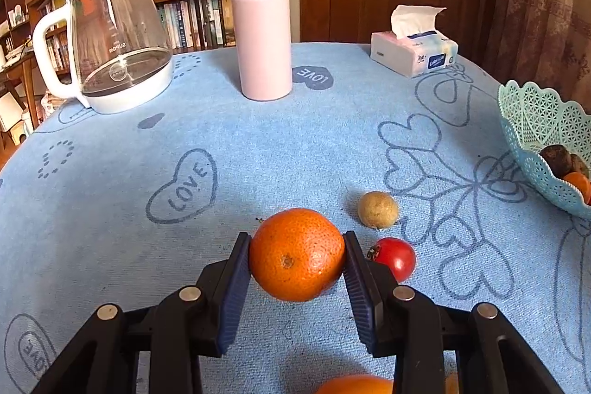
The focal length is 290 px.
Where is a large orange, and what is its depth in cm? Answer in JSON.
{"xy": [298, 248], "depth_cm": 10.0}
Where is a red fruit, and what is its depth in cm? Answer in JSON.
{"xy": [393, 252], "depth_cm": 15.2}
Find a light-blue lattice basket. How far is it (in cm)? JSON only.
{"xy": [535, 118], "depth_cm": 26.9}
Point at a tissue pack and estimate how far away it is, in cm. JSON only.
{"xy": [414, 49], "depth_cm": 35.6}
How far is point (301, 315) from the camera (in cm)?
14.6
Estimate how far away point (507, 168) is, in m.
0.23
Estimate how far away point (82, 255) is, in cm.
16.3
